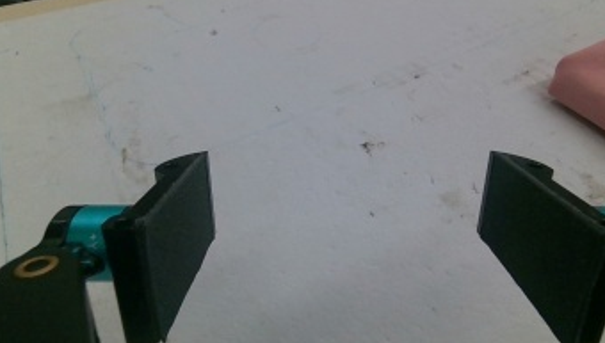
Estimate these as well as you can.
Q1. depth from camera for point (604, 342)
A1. About 140 mm from the camera.

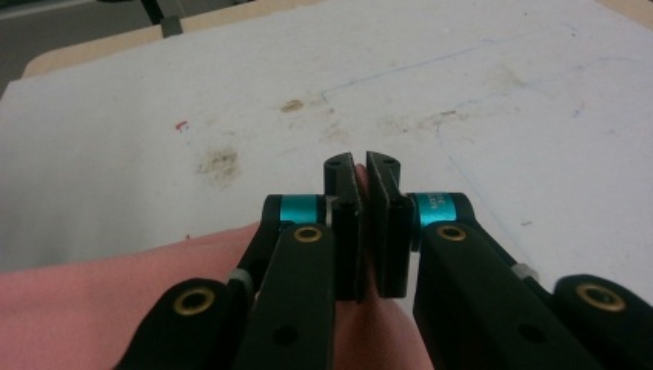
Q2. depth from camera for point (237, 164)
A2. About 210 mm from the camera.

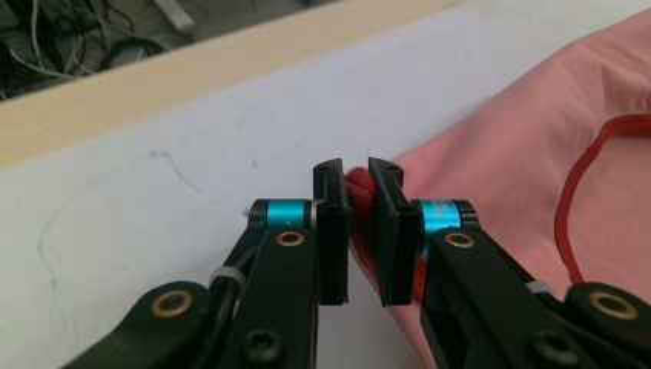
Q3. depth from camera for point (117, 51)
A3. About 1190 mm from the camera.

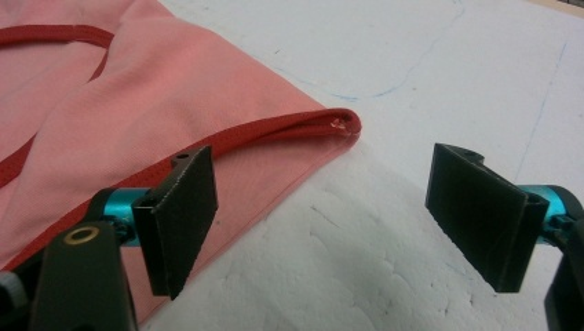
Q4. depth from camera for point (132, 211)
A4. About 63 mm from the camera.

